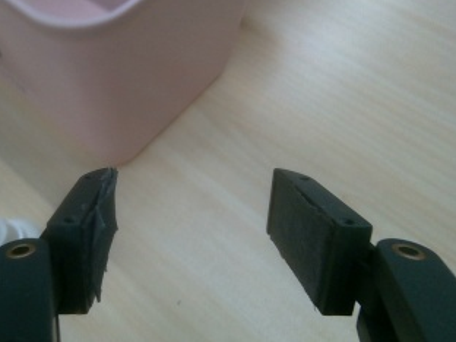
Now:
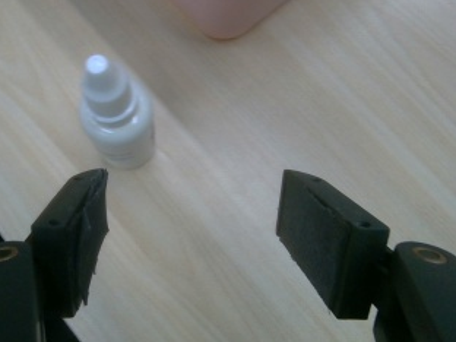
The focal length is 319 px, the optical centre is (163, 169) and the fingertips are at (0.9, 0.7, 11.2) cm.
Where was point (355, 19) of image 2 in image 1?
[224, 135]
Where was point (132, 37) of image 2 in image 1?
[44, 172]
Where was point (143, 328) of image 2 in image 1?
out of view
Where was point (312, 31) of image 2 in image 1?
[191, 149]
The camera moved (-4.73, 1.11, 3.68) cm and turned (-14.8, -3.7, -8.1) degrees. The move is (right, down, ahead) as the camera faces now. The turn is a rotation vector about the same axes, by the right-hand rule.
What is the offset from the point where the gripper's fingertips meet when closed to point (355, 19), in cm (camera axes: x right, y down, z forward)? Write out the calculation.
Same point in image 1: (224, 135)
Lens distortion: small
Corrected for the turn = (224, 135) rotated by (14.8, 3.7, 8.1) degrees = (261, 58)
Parallax in x = 261 - 355 = -94 px
Pixels from centre = 261 - 163 = 98 px
Depth = (focal length * move right - pixels from centre * move ahead) / parallax = (319 * (-4.73) - 98 * 3.68) / (-94) = (-1508.87 - 360.64) / (-94) = -1869.51 / (-94) = 19.9 cm
Right of the camera ≈ 12.2 cm
Down from the camera ≈ -9.4 cm
From the fingertips = (right, down, depth) - fingertips = (12.2, -9.4, 19.9) - (0.9, 0.7, 11.2) = (11.3, -10.1, 8.7) cm
Between the fingers? no
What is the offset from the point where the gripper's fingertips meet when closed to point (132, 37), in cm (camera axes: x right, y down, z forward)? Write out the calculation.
Same point in image 1: (44, 172)
Lens distortion: small
Corrected for the turn = (44, 172) rotated by (14.8, 3.7, 8.1) degrees = (70, 73)
Parallax in x = 70 - 132 = -62 px
Pixels from centre = 70 - 163 = -93 px
Depth = (focal length * move right - pixels from centre * move ahead) / parallax = (319 * (-4.73) - (-93) * 3.68) / (-62) = (-1508.87 - (-342.24)) / (-62) = -1166.63 / (-62) = 18.8 cm
Right of the camera = (x - centre x) * depth / focal length = (132 - 163) * 18.8 / 319 = -1.8 cm
Down from the camera = (y - centre y) * depth / focal length = (37 - 169) * 18.8 / 319 = -7.8 cm
From the fingertips = (right, down, depth) - fingertips = (-1.8, -7.8, 18.8) - (0.9, 0.7, 11.2) = (-2.7, -8.5, 7.6) cm
Between the fingers? no
